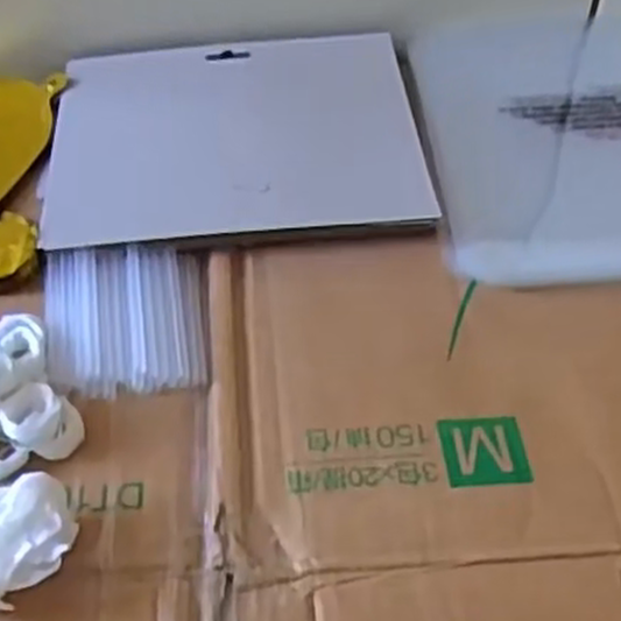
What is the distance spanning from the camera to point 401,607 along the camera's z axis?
338 mm

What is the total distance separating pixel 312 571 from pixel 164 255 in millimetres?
182

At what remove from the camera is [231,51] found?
1.854 feet

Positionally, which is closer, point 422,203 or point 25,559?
point 25,559

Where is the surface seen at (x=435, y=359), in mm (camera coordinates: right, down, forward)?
(56, 22, 420)

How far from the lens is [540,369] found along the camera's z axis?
416mm

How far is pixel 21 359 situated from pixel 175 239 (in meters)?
0.102

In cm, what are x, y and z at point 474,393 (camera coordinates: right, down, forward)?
(7.1, 3.6, 40.7)

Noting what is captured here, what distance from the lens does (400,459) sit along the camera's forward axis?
1.254 ft

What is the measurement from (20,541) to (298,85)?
1.006ft

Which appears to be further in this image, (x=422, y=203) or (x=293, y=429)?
(x=422, y=203)

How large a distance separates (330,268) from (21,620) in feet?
0.715

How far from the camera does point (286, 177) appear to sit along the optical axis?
48.1cm

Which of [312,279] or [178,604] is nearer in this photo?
[178,604]

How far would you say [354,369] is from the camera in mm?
415

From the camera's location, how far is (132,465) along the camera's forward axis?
382 millimetres

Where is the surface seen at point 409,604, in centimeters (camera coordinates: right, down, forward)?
(3.6, 10.8, 33.9)

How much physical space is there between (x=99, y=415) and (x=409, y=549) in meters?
0.144

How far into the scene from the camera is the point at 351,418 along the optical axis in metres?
0.397

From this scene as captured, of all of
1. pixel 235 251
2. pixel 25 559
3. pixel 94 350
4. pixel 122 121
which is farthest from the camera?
pixel 122 121

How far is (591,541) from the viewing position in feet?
1.166

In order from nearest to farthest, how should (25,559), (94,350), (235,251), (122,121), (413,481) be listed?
1. (25,559)
2. (413,481)
3. (94,350)
4. (235,251)
5. (122,121)

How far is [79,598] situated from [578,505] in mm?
194
